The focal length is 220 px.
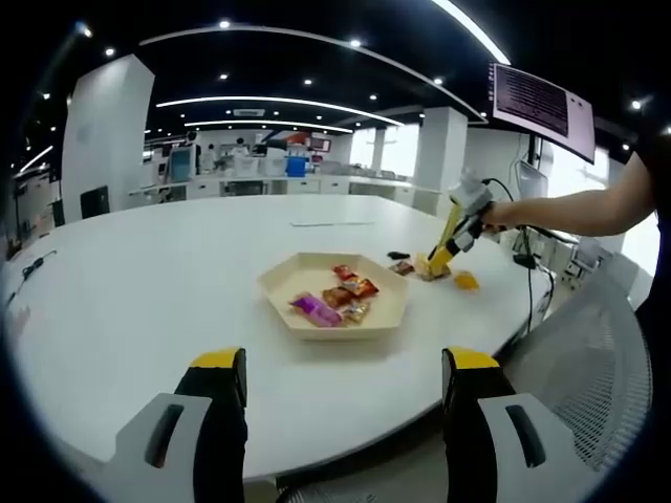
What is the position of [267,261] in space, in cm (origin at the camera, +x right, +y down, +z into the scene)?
(-14.7, 1.3, 41.2)

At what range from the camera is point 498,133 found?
3442 millimetres

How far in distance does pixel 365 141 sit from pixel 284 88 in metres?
2.52

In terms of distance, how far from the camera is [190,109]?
150.30 inches

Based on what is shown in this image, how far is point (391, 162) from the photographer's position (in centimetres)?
521.3

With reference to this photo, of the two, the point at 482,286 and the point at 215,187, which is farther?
the point at 215,187

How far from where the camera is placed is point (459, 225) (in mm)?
387

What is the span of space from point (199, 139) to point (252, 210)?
21.799 ft

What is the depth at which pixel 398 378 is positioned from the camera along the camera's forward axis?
7.82 inches

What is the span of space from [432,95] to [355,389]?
15.737ft

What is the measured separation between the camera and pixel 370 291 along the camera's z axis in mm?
329

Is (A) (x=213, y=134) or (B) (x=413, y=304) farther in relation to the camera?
(A) (x=213, y=134)

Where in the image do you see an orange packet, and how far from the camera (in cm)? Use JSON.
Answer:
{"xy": [464, 280], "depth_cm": 39.0}

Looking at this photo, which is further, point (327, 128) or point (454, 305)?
point (327, 128)

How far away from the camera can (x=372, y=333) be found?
9.31 inches

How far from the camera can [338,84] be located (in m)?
3.50

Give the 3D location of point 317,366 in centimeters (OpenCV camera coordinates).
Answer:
(-2.8, 11.4, 20.6)

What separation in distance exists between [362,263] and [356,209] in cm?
62.1
